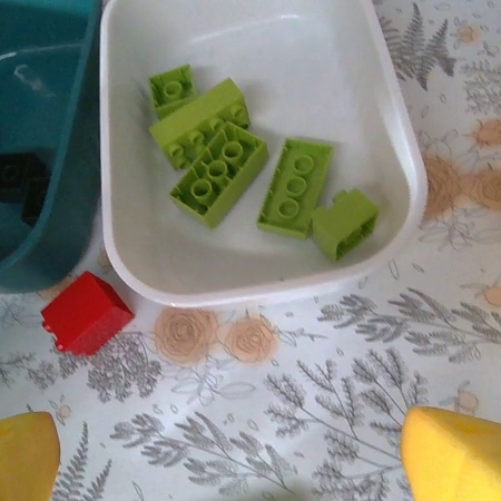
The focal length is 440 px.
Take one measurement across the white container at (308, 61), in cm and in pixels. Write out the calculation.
Actual size ≈ 16.8 cm
Edge pixels: (101, 153), (419, 153)
Apparent size = 419 − 101 = 318 px
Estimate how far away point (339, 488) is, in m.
0.226
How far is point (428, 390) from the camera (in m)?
0.232
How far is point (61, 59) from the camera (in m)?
0.368
